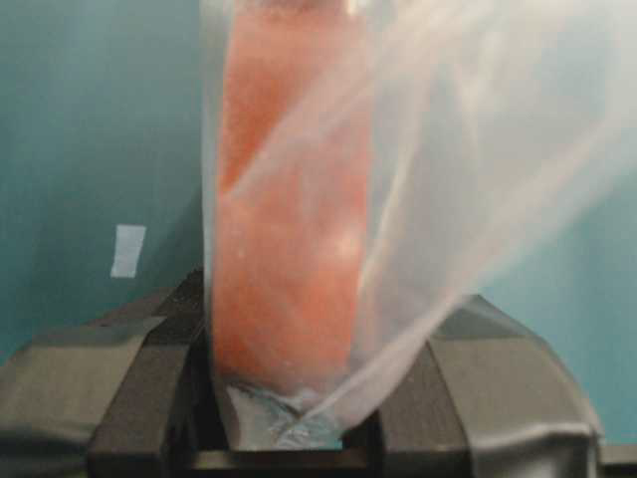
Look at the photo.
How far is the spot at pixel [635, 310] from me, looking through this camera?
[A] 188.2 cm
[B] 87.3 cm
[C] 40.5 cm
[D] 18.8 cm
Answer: [D]
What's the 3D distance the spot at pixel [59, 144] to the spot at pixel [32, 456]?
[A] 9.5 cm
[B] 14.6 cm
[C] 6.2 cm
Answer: [B]
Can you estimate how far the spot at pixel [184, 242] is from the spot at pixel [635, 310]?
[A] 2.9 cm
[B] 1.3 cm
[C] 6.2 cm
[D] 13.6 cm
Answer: [D]
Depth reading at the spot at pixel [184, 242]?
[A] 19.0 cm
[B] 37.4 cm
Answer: [A]
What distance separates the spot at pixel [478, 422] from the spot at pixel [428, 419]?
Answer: 0.6 cm
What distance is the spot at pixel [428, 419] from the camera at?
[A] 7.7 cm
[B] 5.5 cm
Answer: [A]
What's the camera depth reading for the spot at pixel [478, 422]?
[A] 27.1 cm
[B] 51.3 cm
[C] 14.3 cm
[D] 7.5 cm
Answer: [D]
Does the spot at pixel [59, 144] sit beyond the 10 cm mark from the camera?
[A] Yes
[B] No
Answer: [A]
